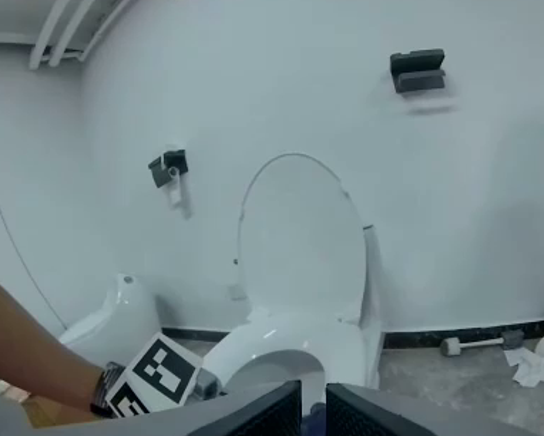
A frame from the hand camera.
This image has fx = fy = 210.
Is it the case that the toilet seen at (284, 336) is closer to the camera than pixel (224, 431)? no
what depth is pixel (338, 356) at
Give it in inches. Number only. 12.5
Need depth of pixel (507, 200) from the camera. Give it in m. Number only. 0.493
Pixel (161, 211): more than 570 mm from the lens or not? yes
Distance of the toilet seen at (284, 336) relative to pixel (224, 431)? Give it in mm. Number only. 443
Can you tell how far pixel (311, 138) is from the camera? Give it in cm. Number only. 80.5
